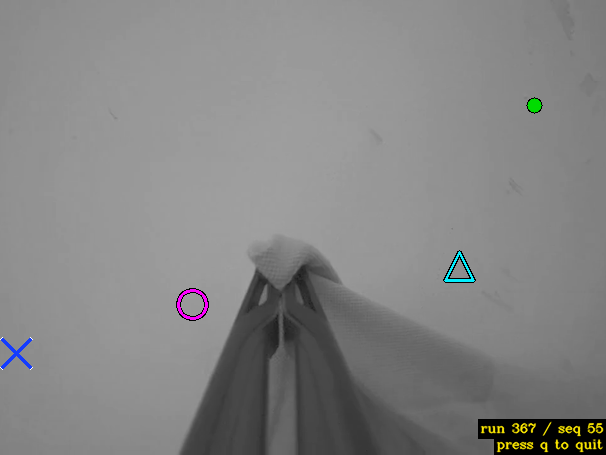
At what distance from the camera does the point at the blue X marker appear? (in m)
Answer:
0.259
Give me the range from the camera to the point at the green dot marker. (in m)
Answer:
0.265
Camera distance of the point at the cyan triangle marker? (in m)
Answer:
0.272
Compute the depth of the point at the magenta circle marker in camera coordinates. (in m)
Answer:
0.261
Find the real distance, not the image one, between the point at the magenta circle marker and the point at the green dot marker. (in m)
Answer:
0.334
